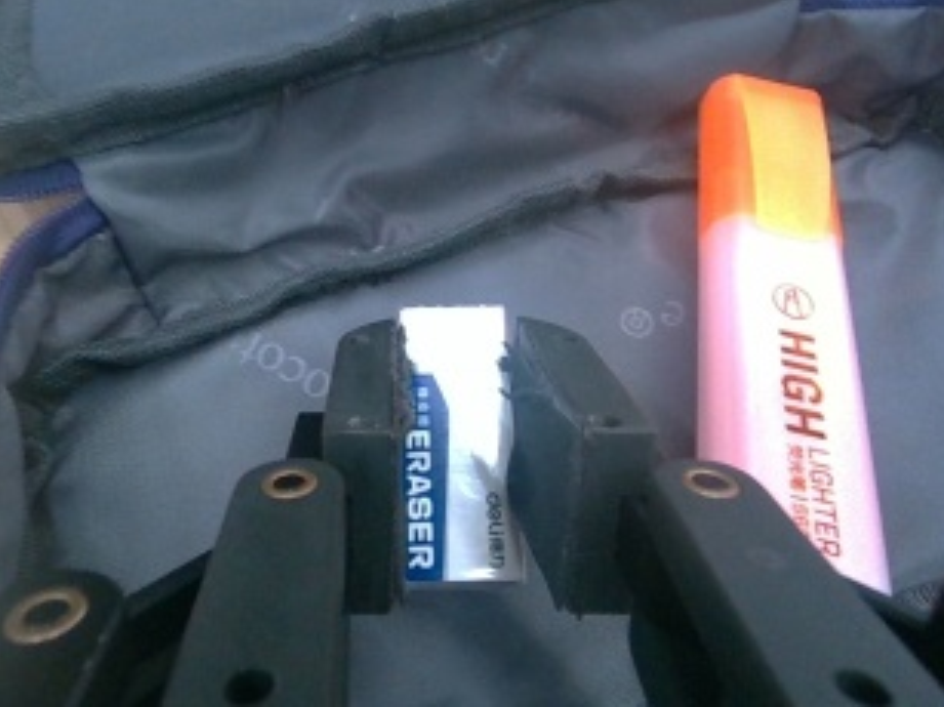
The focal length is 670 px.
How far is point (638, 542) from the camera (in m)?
0.071
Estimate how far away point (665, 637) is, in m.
0.066
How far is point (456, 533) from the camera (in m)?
0.086
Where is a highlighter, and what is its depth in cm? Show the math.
Position in the image: (782, 407)
Endpoints: (700, 348), (852, 327)
Apparent span = √((852 − 700)² + (348 − 327)²) = 153 px
Actual span ≈ 2.5 cm
Depth = focal length × actual span / apparent span = 670 × 2.5 / 153 = 10.9 cm
